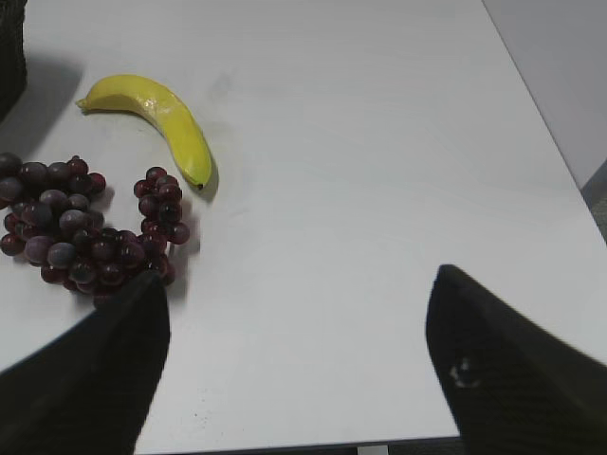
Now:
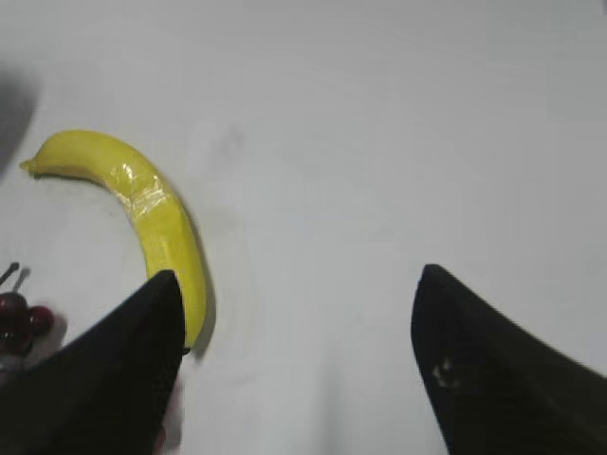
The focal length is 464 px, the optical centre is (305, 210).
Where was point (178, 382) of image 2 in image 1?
[194, 215]
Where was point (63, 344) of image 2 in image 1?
[111, 202]
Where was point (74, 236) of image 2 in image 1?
[116, 145]
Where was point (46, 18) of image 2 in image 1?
[92, 41]
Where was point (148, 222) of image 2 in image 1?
[169, 113]
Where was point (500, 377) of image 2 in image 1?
on the gripper
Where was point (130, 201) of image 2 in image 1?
[156, 105]
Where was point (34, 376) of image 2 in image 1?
on the gripper
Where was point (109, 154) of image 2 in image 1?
[141, 85]
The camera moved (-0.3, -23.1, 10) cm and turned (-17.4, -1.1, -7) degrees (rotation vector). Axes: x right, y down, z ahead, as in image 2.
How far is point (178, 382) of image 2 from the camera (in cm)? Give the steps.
In image 1: (194, 215)
Lens distortion: small
With the camera's turn undone = (194, 215) rotated by (17.4, 1.1, 7) degrees = (207, 57)
Disparity in y = 57 − 382 = -325 px
Pixels from centre = 57 − 210 = -153 px
Depth = (focal length × move down − pixels from centre × move ahead) ÷ disparity = (464 × (-23.1) − (-153) × 10) ÷ (-325) = (-10718.4 − (-1530)) ÷ (-325) = -9188.4 ÷ (-325) = 28.3 cm
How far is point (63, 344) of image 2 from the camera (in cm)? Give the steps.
In image 1: (111, 202)
Lens distortion: small
With the camera's turn undone = (111, 202) rotated by (17.4, 1.1, 7) degrees = (121, 32)
Disparity in y = 32 − 344 = -312 px
Pixels from centre = 32 − 210 = -178 px
Depth = (focal length × move down − pixels from centre × move ahead) ÷ disparity = (464 × (-23.1) − (-178) × 10) ÷ (-312) = (-10718.4 − (-1780)) ÷ (-312) = -8938.4 ÷ (-312) = 28.6 cm
